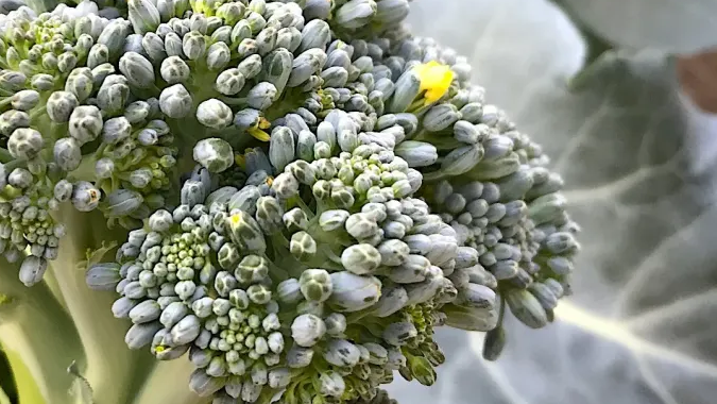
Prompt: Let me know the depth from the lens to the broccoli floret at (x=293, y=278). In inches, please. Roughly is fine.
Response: Roughly 8 in.

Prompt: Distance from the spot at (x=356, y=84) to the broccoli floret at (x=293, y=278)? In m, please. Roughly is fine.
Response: About 0.04 m apart.

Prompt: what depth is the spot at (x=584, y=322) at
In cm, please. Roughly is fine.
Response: It's 30 cm away.

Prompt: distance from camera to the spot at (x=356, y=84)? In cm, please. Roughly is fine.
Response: The depth is 22 cm.

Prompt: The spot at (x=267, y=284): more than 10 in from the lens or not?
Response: no

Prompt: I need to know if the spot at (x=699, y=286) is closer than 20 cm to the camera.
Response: no

